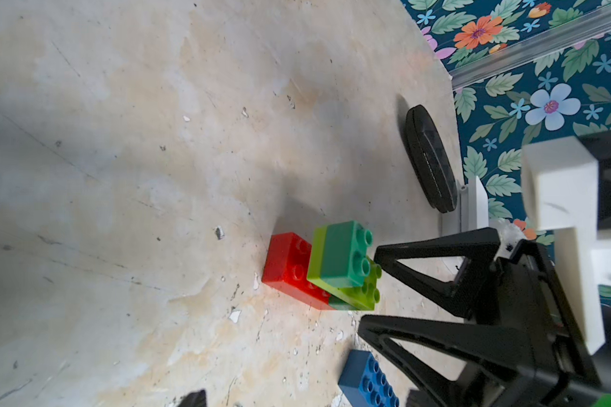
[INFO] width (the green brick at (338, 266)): 3.2 cm
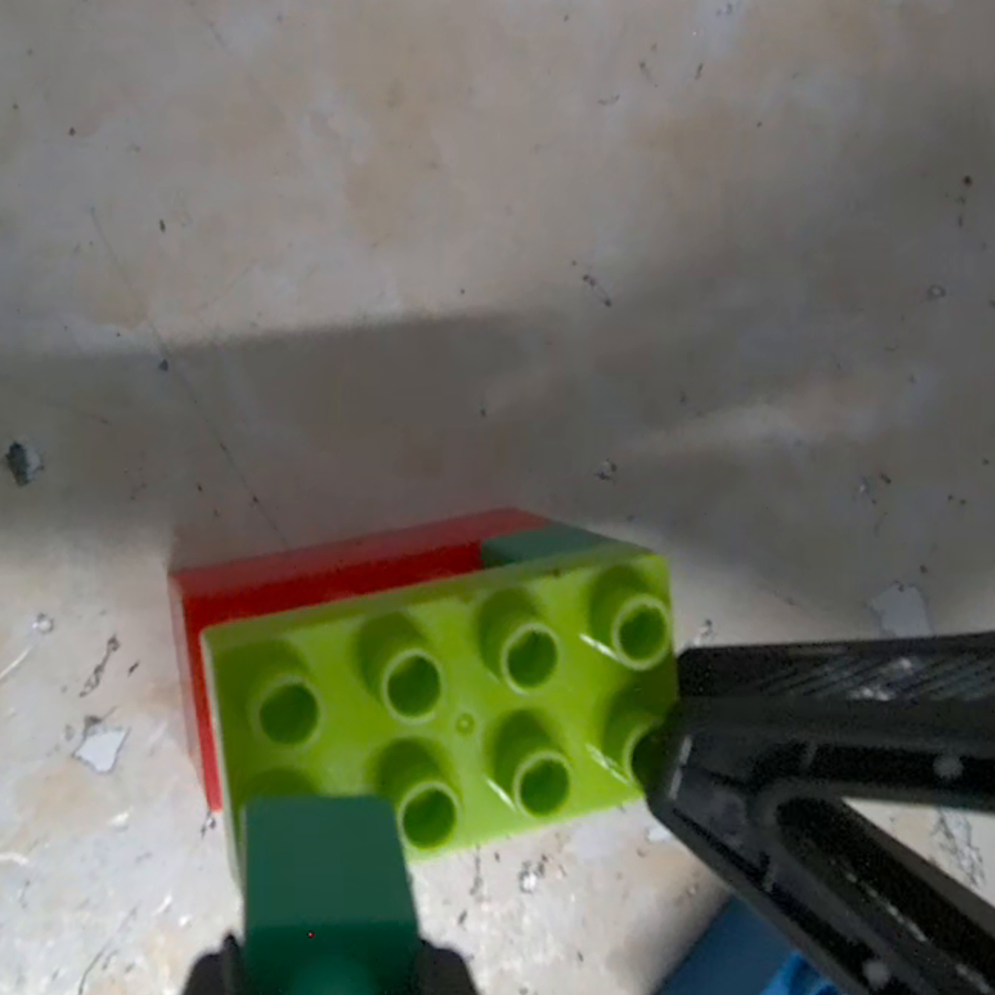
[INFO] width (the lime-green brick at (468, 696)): 3.4 cm
